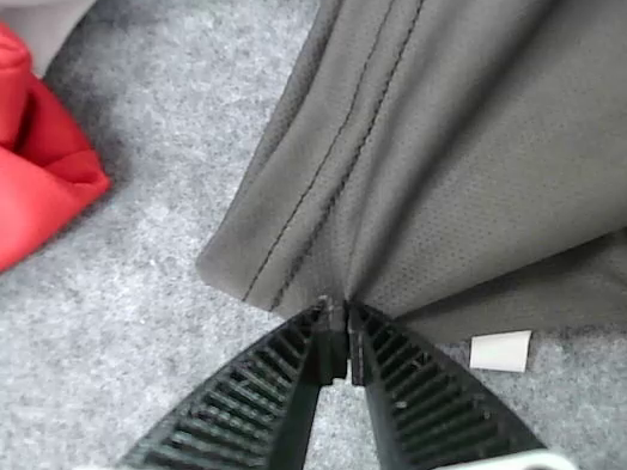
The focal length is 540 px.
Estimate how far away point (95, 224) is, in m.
0.15
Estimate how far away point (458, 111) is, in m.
0.13
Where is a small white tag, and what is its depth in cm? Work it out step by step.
Position in the image: (501, 352)
Edge pixels: (470, 348), (527, 352)
Size in pixels = sqrt((527 - 470)^2 + (352 - 348)^2) = 57 px
Actual size ≈ 1.5 cm
Depth = focal length * actual size / size in pixels = 540 * 1.5 / 57 = 14.2 cm
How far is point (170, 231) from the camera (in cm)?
14.8
